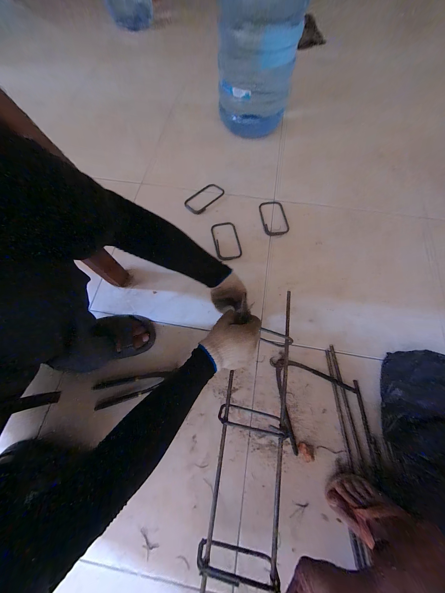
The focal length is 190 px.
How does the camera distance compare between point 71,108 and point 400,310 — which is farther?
point 71,108

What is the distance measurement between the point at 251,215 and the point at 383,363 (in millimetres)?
584

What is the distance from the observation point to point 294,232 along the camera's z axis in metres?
0.648

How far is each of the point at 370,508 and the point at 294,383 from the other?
0.248 m

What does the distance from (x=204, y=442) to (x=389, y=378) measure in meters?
0.486

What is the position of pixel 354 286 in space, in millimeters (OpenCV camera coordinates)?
(395, -29, 577)

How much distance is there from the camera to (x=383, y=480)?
0.396 metres

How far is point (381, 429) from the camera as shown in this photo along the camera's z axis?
1.452ft

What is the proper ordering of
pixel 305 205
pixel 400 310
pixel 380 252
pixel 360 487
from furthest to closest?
pixel 305 205, pixel 380 252, pixel 400 310, pixel 360 487

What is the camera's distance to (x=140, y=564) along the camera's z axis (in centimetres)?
38.9

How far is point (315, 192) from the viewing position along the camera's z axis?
69.4 cm

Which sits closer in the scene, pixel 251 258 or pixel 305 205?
pixel 251 258

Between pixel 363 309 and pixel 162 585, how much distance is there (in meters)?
0.763

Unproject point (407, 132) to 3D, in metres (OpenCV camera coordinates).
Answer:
(0.711, -0.630, 0.739)

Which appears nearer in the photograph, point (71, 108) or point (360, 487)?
point (360, 487)

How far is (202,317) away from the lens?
0.554m

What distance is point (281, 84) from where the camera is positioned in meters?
0.672

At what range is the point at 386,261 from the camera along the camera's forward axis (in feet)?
1.980

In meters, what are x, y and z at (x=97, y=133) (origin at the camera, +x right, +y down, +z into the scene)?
(-0.775, -1.009, 1.193)

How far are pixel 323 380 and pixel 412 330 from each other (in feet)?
0.973

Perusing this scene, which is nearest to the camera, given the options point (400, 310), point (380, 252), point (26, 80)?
point (400, 310)

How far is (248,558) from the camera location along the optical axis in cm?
39.1

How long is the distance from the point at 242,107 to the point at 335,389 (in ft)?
3.309
